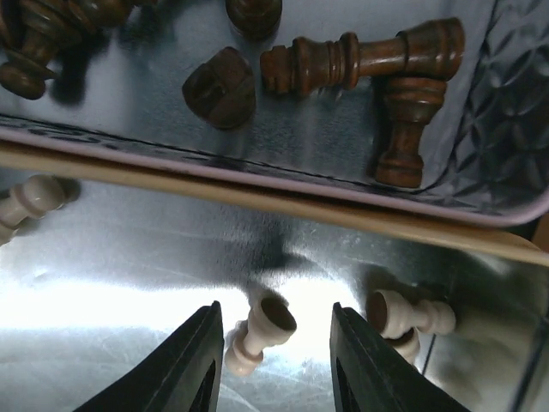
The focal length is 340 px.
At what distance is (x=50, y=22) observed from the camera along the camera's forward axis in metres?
0.085

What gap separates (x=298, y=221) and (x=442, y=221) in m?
0.054

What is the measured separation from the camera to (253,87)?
83 millimetres

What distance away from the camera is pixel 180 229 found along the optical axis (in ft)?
0.375

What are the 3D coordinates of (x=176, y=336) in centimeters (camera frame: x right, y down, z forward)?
(-2.1, 2.7, 7.1)

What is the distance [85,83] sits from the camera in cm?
10.6

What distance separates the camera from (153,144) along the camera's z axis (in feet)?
0.357

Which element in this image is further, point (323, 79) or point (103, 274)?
point (103, 274)

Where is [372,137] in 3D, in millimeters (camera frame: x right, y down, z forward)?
(32, -23, 112)

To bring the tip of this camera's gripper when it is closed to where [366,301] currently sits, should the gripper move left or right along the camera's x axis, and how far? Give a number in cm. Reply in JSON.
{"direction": "right", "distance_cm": 3.2}

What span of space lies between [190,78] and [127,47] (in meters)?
0.049

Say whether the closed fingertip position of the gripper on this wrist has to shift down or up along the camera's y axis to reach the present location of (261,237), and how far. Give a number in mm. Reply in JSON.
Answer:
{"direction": "up", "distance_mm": 23}

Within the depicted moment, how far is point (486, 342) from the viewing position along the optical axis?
97 mm

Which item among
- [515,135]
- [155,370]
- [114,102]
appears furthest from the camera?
[114,102]

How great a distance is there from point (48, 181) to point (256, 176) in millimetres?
74

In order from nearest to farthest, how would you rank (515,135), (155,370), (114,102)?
(155,370)
(515,135)
(114,102)

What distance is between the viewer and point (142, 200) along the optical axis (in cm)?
11.2

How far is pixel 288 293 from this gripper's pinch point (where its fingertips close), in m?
0.025

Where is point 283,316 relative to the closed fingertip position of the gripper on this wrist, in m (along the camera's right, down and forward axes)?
(0.002, 0.003, 0.018)

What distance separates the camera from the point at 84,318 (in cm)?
11.9

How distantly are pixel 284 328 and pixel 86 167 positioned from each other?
0.250 ft

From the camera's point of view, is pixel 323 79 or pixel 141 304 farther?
pixel 141 304

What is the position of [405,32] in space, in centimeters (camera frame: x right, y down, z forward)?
(3.6, -4.9, 9.2)

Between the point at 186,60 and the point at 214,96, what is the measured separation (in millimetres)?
44

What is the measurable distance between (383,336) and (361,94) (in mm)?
78

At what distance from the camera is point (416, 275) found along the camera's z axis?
0.395 ft
